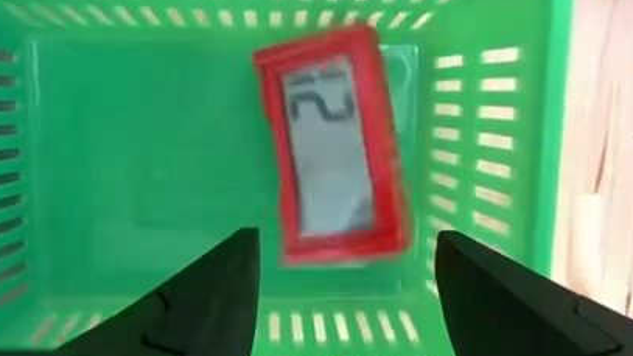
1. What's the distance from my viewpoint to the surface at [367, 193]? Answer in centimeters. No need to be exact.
~14 cm.
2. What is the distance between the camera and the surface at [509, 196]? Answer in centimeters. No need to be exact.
~12 cm.
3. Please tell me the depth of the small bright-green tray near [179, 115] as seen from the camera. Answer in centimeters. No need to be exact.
~16 cm.
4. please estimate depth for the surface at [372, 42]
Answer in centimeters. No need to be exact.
~14 cm.
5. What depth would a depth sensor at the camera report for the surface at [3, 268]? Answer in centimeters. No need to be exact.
~15 cm.
